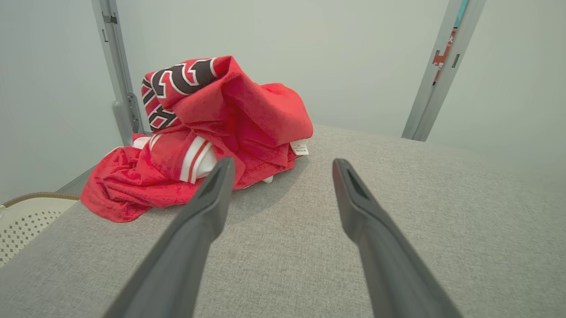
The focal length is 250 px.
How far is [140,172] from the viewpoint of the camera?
26.0 centimetres

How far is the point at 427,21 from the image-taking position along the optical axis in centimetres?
61.1

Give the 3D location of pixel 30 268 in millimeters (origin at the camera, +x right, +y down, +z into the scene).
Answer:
(-231, 100, 209)

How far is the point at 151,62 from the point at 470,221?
94.7cm

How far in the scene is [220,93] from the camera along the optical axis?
0.647ft

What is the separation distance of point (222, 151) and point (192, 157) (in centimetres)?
3.0

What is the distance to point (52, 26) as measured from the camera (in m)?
0.55

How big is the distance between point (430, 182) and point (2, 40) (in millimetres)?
842

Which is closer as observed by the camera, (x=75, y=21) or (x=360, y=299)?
(x=360, y=299)

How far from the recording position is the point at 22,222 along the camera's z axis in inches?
20.94

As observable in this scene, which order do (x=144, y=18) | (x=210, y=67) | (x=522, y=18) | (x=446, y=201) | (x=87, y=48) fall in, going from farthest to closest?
(x=144, y=18) → (x=87, y=48) → (x=522, y=18) → (x=446, y=201) → (x=210, y=67)

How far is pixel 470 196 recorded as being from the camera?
12.78 inches

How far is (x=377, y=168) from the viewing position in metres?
0.36

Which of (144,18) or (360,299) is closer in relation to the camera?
(360,299)

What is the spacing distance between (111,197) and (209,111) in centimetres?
15.1

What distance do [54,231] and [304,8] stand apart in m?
0.70

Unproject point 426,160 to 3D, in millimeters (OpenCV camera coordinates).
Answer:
(230, 1, 402)

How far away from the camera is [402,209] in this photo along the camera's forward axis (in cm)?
29.4

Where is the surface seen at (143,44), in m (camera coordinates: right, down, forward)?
(-0.468, -0.385, 0.795)

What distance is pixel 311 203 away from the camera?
29.0 cm

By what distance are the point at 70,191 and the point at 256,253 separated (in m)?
0.74

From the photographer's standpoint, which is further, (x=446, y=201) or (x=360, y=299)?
(x=446, y=201)

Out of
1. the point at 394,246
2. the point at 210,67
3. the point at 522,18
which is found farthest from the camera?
the point at 522,18
